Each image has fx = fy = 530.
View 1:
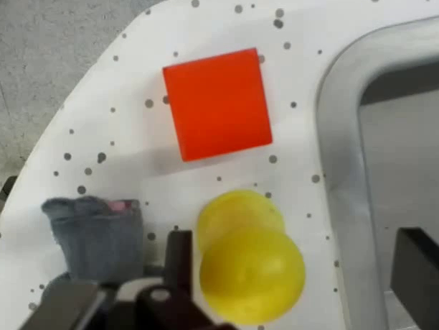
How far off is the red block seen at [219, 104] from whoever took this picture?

Its depth is about 15.9 centimeters.

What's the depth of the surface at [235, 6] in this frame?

Looks like 18.1 centimeters.

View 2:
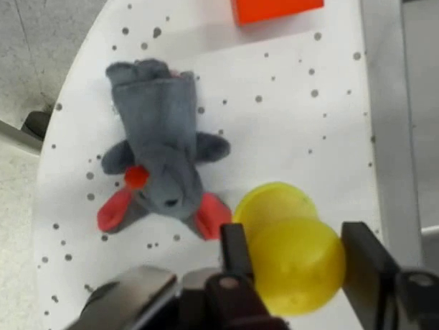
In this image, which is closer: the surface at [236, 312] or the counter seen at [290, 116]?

It's the surface at [236, 312].

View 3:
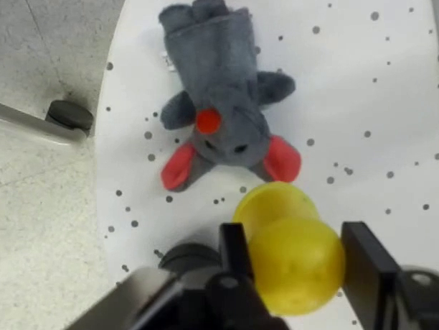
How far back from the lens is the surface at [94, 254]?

Estimated at 83.7 centimeters.

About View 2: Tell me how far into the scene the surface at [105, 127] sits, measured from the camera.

Estimated at 21.6 centimeters.

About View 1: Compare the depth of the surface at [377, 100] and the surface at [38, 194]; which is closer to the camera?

The surface at [38, 194] is in front.

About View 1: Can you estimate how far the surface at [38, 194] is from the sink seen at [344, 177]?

It's about 11.2 centimeters.

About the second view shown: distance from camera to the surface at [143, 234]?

The surface at [143, 234] sits about 22.5 centimeters away.

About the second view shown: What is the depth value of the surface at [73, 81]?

Maybe 21.2 centimeters.

